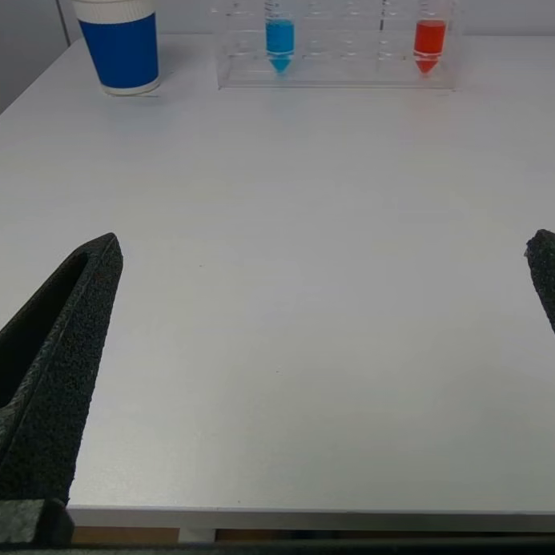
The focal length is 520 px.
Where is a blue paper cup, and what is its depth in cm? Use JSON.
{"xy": [130, 55], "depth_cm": 48.2}
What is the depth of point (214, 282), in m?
0.307
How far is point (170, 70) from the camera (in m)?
0.558
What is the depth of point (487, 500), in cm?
20.9
